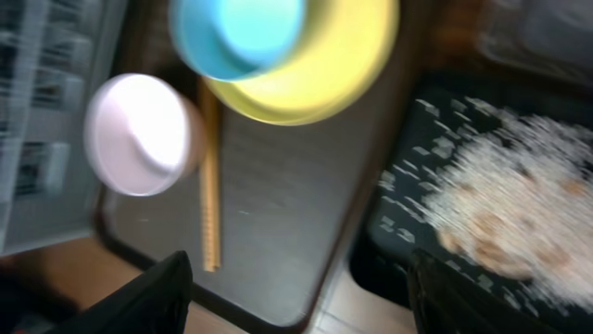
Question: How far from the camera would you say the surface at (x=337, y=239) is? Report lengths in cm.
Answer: Around 28.8 centimeters.

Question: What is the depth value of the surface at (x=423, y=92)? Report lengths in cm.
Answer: It's roughly 25.8 centimeters from the lens.

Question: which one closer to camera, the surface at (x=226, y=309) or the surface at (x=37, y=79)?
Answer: The surface at (x=37, y=79) sits closer.

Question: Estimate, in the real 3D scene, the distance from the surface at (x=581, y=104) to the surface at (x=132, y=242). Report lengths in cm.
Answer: About 46.1 centimeters apart.

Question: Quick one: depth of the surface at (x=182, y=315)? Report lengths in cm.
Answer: Depth: 9.2 centimeters.

